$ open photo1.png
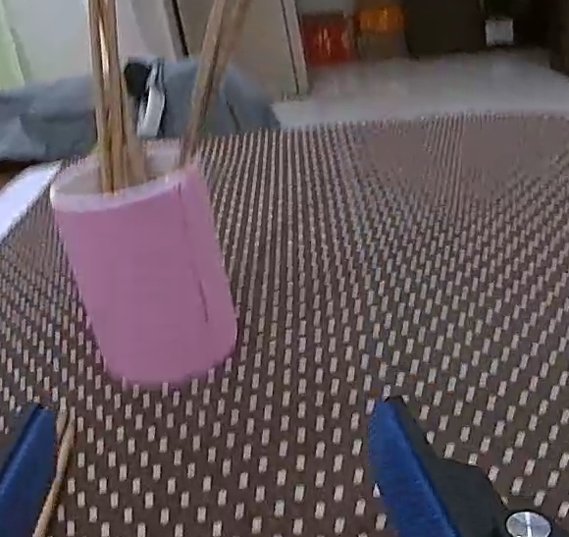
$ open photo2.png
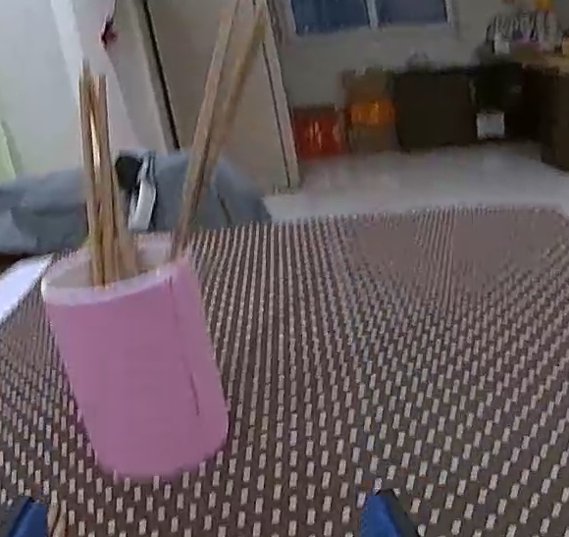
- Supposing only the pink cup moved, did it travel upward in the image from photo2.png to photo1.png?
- Yes.
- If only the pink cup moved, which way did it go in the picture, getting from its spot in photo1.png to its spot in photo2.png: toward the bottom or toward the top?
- Toward the bottom.
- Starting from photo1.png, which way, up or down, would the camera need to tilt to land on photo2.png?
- Up.
